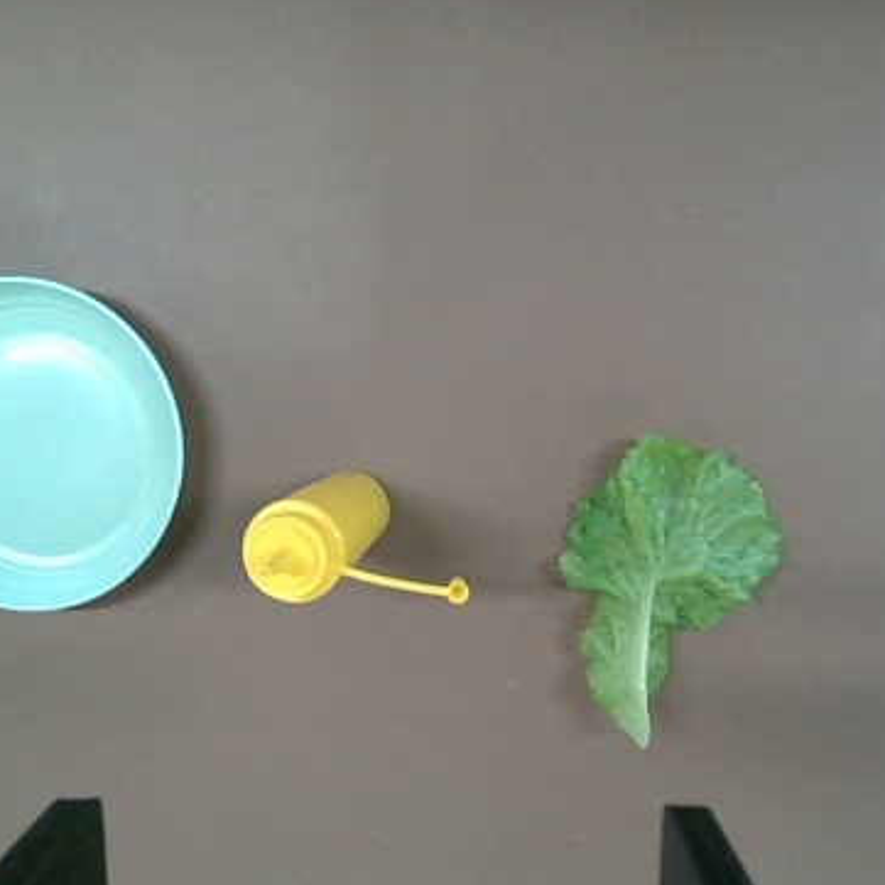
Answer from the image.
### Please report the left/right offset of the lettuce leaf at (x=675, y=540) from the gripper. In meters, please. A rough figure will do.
The TCP must translate sideways to align with the lettuce leaf at (x=675, y=540), by 0.14 m to the right.

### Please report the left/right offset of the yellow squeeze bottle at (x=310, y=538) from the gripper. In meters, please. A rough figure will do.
The TCP must translate sideways to align with the yellow squeeze bottle at (x=310, y=538), by 0.05 m to the left.

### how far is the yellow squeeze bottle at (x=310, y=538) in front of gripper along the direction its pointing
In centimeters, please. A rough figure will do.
Along the gripper's pointing direction, the yellow squeeze bottle at (x=310, y=538) lies ahead of the fingertips by 26 cm.

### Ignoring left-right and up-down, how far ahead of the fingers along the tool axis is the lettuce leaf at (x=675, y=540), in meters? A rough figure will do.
The axial distance from the jaws to the lettuce leaf at (x=675, y=540) is 0.38 m.

